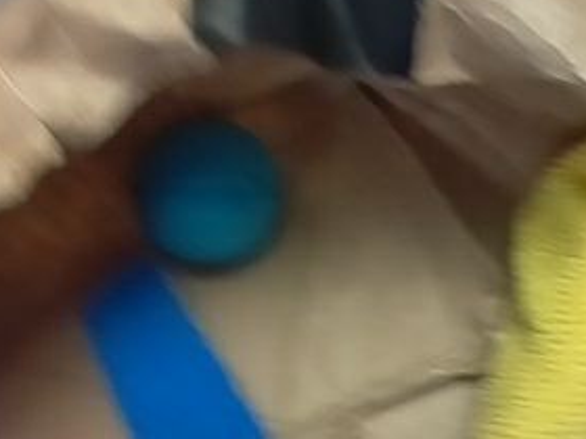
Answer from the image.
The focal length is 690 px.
Q1. gripper aperture needed for the blue ball?
A: 38 centimeters
B: 18 centimeters
C: 4 centimeters
D: 8 centimeters
A1. C

Q2. If I'm looking through this camera, how far away is the blue ball?
A: 18 centimeters
B: 9 centimeters
A2. A

